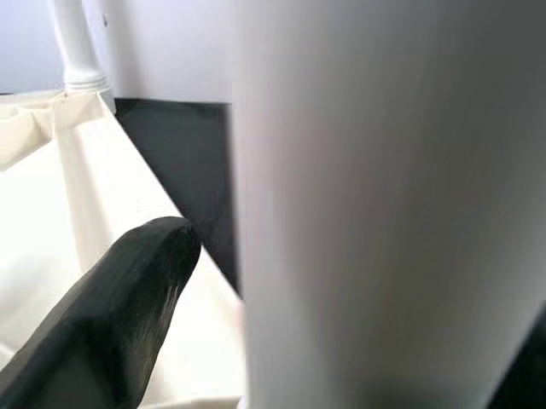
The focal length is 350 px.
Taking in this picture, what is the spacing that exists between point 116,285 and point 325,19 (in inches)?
2.74

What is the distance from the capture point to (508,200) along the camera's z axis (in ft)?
0.223

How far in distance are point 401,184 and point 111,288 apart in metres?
0.057

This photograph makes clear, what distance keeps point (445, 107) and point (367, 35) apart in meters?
0.018

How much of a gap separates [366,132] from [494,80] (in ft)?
0.072

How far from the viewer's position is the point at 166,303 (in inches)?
2.93

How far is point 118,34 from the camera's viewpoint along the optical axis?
48.8 centimetres

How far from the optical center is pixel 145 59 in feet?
1.635

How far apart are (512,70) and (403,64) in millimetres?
19

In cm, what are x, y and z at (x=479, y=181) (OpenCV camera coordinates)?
(4.0, -0.3, 6.5)

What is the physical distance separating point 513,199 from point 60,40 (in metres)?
0.586

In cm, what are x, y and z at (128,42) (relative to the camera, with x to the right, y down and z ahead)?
(-20.2, -22.2, 49.1)

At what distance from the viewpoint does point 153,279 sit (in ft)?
0.222

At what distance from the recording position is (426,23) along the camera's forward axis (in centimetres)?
5.6

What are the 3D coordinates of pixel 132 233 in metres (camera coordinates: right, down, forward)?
(-0.031, 0.008, 0.078)

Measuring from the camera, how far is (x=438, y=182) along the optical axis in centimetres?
6.5

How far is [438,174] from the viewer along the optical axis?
6.4cm

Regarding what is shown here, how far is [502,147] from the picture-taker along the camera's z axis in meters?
0.062
